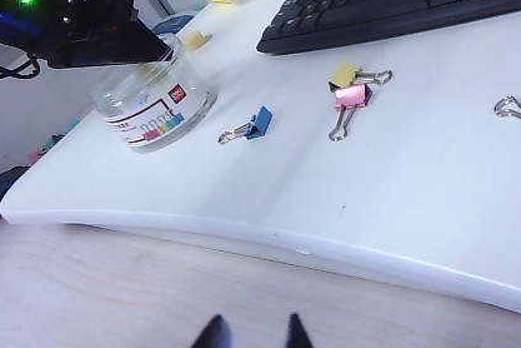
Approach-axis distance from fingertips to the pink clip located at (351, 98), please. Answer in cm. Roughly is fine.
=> approximately 28 centimeters
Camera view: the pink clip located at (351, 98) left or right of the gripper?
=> right
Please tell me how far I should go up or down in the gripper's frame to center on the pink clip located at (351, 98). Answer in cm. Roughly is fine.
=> down by 13 centimeters
